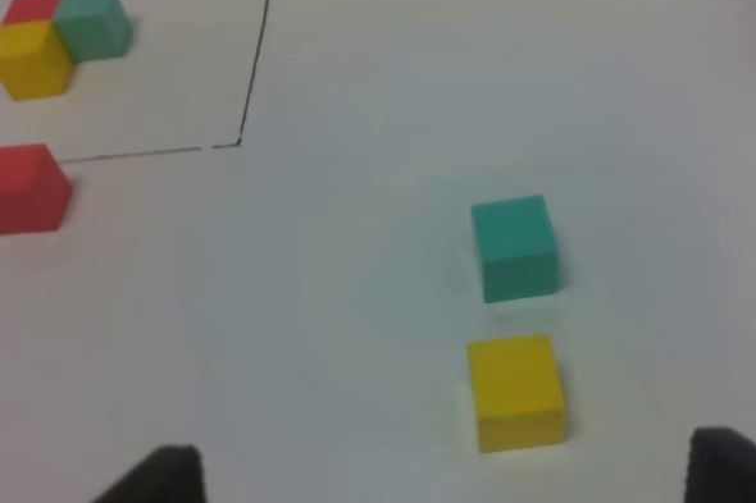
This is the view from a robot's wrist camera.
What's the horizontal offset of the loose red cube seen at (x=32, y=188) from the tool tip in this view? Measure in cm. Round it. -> About 20 centimetres to the left.
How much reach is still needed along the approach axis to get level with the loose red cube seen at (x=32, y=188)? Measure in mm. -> It's 333 millimetres.
